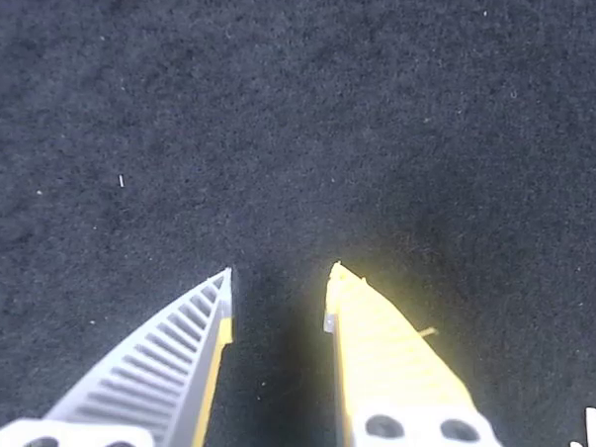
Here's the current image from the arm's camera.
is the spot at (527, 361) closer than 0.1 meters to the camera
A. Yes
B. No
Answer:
B. No
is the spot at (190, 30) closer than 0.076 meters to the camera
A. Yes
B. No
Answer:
B. No
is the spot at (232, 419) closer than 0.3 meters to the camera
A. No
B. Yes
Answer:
B. Yes
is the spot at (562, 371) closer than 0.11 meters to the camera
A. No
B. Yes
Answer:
A. No
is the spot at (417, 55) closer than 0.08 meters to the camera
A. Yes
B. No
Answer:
B. No
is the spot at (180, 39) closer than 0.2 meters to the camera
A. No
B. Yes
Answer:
B. Yes
